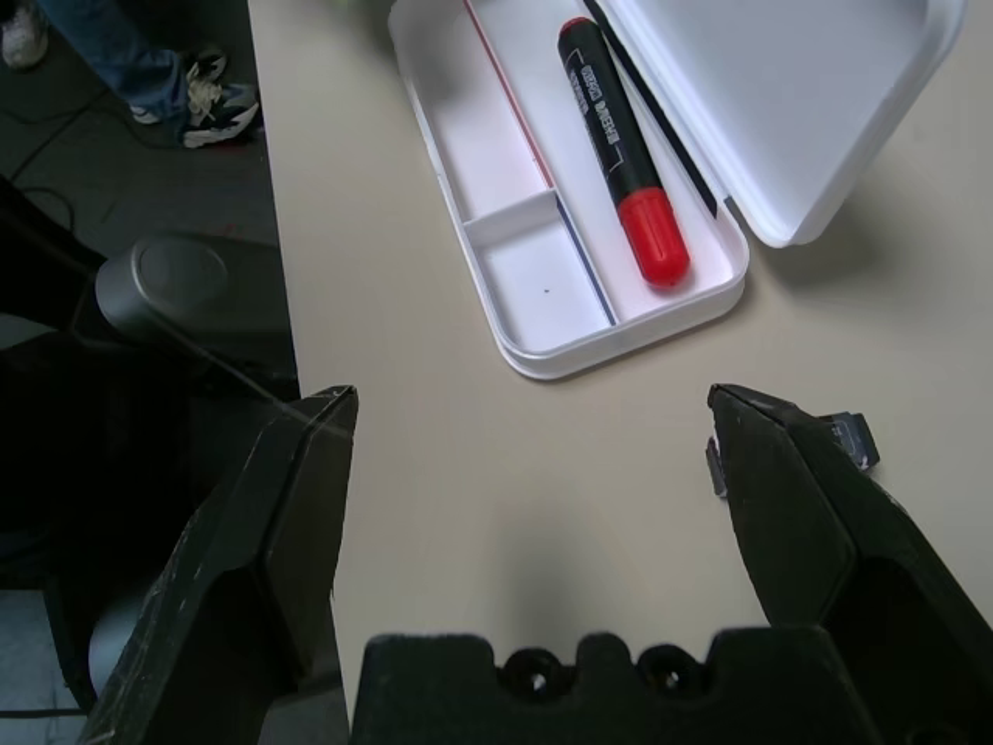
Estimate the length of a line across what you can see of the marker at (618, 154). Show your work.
Actual size ≈ 1.7 cm
Edge pixels: (600, 162), (644, 144)
Size in pixels = √((644 - 600)² + (162 - 144)²) = 48 px
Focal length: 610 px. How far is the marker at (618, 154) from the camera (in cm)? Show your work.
Depth = focal length × actual size / size in pixels = 610 × 1.7 / 48 = 21.6 cm
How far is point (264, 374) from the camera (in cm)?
51.1
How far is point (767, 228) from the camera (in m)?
0.188
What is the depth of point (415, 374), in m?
0.216
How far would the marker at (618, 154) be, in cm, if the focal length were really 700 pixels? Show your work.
Depth = focal length × actual size / size in pixels = 700 × 1.7 / 48 = 24.8 cm
